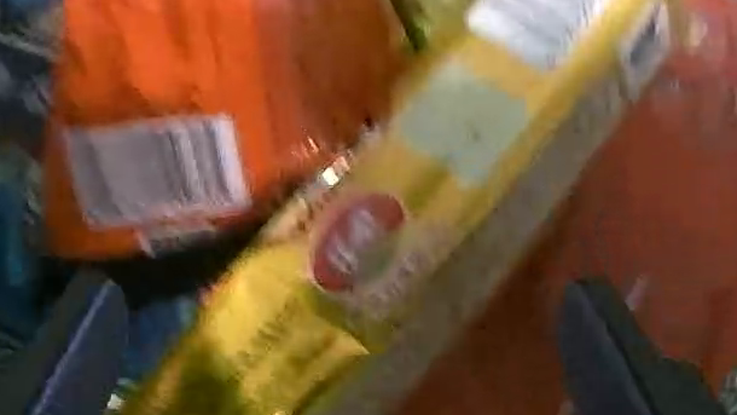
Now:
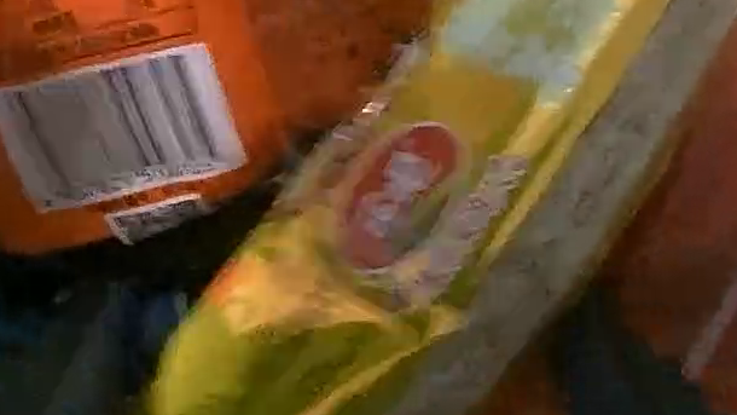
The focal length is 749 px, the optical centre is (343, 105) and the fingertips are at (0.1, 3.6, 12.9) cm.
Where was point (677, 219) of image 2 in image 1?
[567, 271]
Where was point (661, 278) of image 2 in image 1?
[560, 309]
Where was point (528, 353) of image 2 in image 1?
[455, 358]
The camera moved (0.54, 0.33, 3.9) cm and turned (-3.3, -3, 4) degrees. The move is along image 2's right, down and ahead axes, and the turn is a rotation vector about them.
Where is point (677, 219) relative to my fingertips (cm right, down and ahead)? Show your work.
In image 1: (567, 271)
Lens distortion: too large to triangulate
Estimated depth ≈ 11.1 cm
Right of the camera ≈ 5.4 cm
Down from the camera ≈ 1.8 cm
Offset = (right, down, depth) - fingertips = (5.4, 1.8, 11.1) - (0.1, 3.6, 12.9) = (5.3, -1.8, -1.8) cm
Is that point where the fingertips would close? no
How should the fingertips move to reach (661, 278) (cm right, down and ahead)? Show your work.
In image 1: (560, 309)
Lens distortion: too large to triangulate
Estimated depth ≈ 11.1 cm
Right of the camera ≈ 5.1 cm
Down from the camera ≈ 2.8 cm
Offset = (right, down, depth) - fingertips = (5.1, 2.8, 11.1) - (0.1, 3.6, 12.9) = (5.0, -0.8, -1.8) cm
Is that point where the fingertips would close? no
